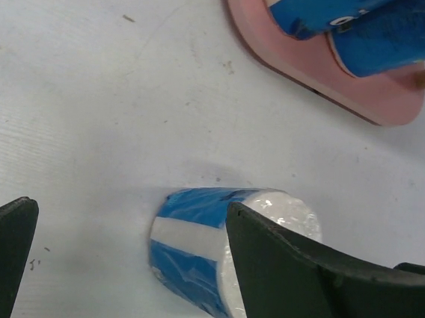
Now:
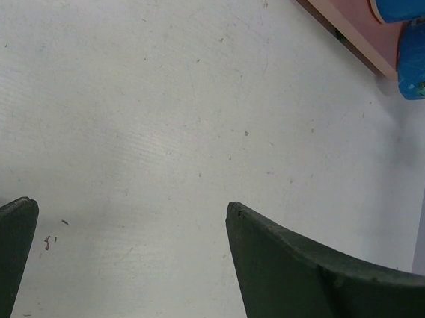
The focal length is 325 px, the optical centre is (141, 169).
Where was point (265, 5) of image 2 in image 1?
[231, 72]
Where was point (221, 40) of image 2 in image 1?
[187, 104]
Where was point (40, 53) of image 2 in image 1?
[31, 124]
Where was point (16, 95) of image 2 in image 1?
[13, 154]
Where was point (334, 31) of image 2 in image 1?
[311, 87]
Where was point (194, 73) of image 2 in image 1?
[162, 131]
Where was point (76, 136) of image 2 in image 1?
[58, 183]
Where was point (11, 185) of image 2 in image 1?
hidden
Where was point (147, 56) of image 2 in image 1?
[118, 121]
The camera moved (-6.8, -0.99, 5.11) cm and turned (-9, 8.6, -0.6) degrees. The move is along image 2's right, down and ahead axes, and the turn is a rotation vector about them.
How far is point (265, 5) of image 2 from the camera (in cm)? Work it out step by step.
Same point in image 1: (231, 72)
Lens distortion: small
With the camera's turn undone = (231, 72) rotated by (9, -8.6, 0.6) degrees = (185, 18)
Disparity in x = 185 - 265 = -80 px
Pixels from centre = 185 - 141 = 44 px
Depth = (focal length * move right - pixels from centre * move ahead) / disparity = (325 * (-6.8) - 44 * 5.11) / (-80) = (-2210 - 224.84) / (-80) = -2434.84 / (-80) = 30.4 cm
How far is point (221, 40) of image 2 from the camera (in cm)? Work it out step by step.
Same point in image 1: (187, 104)
Lens distortion: small
With the camera's turn undone = (187, 104) rotated by (9, -8.6, 0.6) degrees = (140, 50)
Disparity in x = 140 - 221 = -81 px
Pixels from centre = 140 - 141 = -1 px
Depth = (focal length * move right - pixels from centre * move ahead) / disparity = (325 * (-6.8) - (-1) * 5.11) / (-81) = (-2210 - (-5.11)) / (-81) = -2204.89 / (-81) = 27.2 cm
